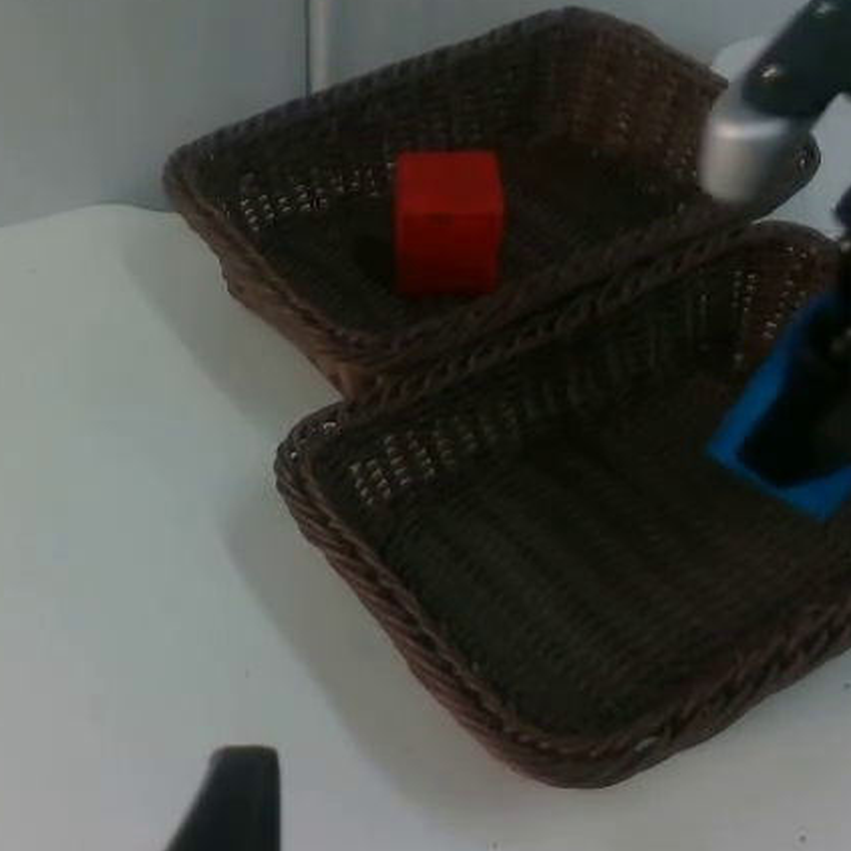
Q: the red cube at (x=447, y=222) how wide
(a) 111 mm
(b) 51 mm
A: b
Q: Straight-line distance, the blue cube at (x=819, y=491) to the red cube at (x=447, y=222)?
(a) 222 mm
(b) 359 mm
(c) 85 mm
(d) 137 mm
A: a
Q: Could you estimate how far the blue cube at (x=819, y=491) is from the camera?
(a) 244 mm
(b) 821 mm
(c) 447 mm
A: c
